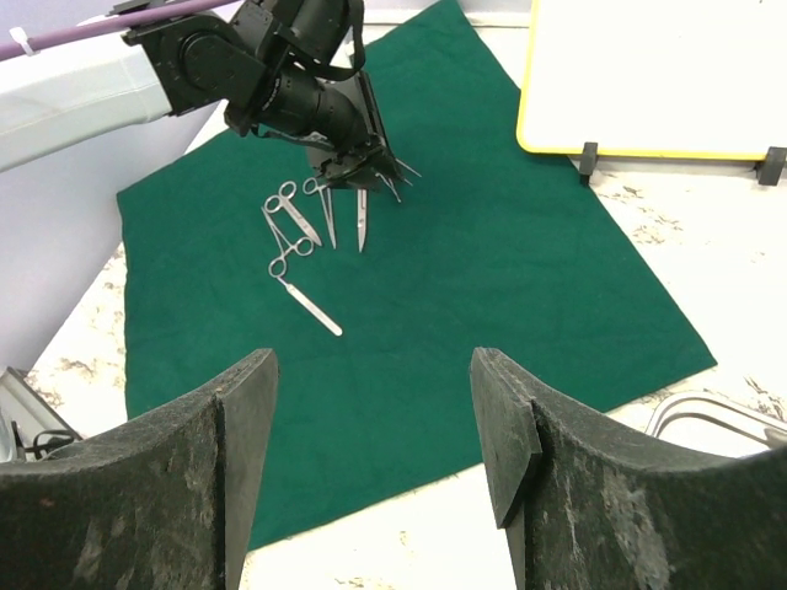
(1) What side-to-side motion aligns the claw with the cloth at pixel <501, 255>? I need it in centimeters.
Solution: 11.6 cm to the right
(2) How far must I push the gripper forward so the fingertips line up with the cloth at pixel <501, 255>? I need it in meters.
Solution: 0.259 m
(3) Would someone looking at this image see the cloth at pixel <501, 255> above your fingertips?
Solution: yes
